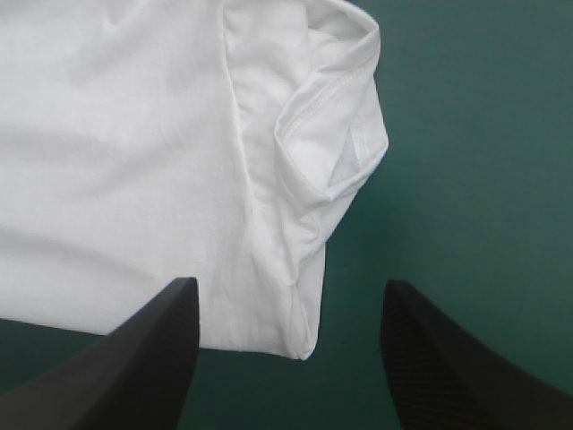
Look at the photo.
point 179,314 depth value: 0.102 m
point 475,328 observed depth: 0.259 m
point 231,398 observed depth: 0.284 m
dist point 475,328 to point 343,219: 0.098 m
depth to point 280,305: 0.270 m
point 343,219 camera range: 0.265 m
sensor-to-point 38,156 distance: 0.281 m
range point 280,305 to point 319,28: 0.166 m
